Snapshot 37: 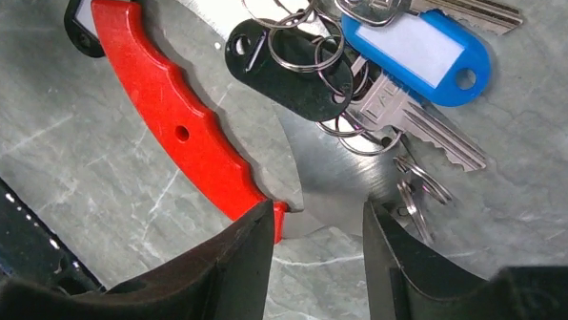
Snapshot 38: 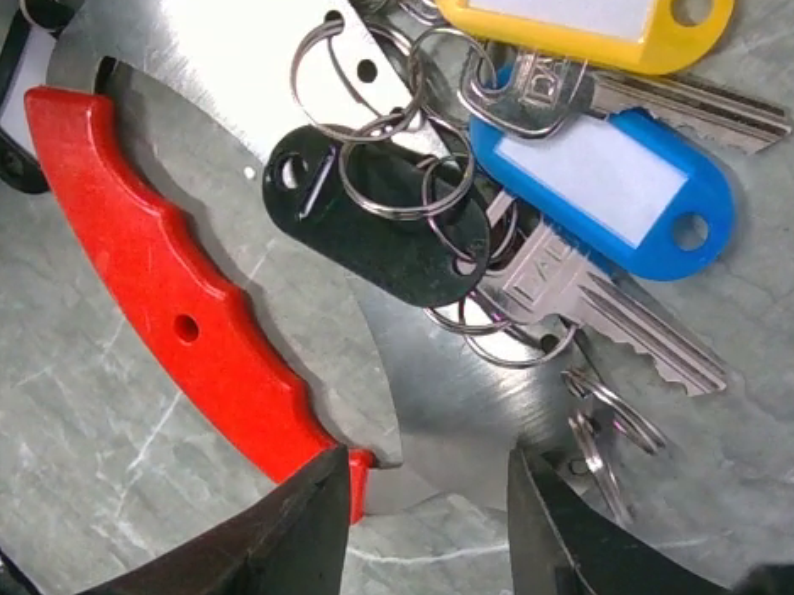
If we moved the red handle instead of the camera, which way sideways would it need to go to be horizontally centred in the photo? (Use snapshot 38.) Right
